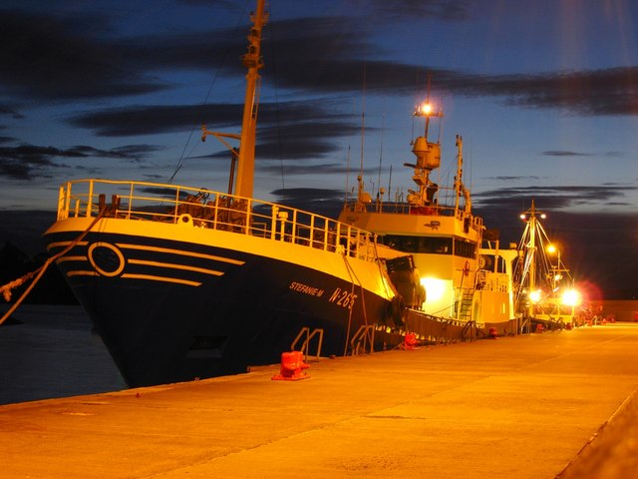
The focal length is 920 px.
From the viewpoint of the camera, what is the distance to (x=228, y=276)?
57.0ft

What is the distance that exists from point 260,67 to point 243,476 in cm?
1658

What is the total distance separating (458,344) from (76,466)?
22852 mm

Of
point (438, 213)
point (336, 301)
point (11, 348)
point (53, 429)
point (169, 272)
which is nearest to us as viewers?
point (53, 429)

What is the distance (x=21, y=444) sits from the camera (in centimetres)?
838

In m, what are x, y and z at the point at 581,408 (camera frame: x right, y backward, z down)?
(3.41, -11.96, 2.19)

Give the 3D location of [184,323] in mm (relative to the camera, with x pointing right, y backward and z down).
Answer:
(-2471, -17000, 1553)

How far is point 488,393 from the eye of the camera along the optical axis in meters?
13.7

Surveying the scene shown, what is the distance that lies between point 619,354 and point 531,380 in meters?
9.88

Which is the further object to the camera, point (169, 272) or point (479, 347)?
point (479, 347)

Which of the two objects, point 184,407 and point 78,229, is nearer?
point 184,407

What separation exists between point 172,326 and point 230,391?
3788mm

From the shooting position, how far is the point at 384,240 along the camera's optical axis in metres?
32.2

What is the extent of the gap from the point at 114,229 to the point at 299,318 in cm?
501

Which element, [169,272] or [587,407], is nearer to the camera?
[587,407]

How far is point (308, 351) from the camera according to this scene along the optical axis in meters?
20.5

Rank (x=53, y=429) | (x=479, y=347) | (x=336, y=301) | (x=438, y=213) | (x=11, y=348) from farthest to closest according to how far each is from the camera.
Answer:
(x=11, y=348) > (x=438, y=213) > (x=479, y=347) > (x=336, y=301) > (x=53, y=429)

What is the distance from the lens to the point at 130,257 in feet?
53.6

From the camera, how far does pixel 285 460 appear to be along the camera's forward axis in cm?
775

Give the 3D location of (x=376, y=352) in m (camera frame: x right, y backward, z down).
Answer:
(1.45, -23.39, 2.87)

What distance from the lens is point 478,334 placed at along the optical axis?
115ft

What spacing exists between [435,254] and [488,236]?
692cm

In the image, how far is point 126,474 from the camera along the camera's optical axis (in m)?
7.07
